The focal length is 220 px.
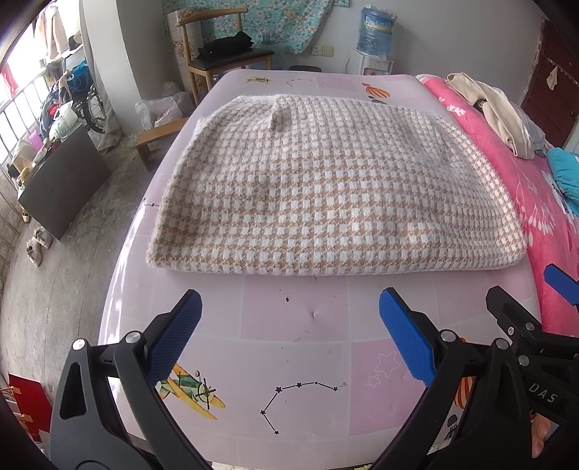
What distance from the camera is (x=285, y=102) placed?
11.54 inches

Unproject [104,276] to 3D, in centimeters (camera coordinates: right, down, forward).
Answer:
(-80.1, 19.6, 68.9)

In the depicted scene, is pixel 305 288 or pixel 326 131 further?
pixel 326 131

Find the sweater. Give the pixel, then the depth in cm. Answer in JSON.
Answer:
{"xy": [326, 188], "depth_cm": 21.7}

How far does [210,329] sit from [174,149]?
0.296 m

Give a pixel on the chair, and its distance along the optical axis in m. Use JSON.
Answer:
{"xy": [221, 54], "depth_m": 0.880}

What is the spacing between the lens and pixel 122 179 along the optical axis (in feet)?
3.216

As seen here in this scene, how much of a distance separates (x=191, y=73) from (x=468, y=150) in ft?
4.615

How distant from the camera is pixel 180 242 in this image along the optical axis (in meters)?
0.205

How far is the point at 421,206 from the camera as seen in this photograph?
0.204 meters

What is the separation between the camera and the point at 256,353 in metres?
0.177

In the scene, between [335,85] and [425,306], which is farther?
[335,85]

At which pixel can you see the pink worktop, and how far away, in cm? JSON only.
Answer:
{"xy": [297, 325], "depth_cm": 19.0}

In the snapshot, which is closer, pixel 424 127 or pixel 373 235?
pixel 373 235

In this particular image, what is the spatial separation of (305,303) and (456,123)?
0.515m

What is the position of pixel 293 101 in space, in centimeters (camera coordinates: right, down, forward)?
(0.3, -19.3, 29.4)

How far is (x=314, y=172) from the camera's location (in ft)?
0.731

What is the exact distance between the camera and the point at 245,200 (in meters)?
0.224

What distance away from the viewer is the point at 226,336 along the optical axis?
0.183 metres

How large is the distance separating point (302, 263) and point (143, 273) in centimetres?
18.2
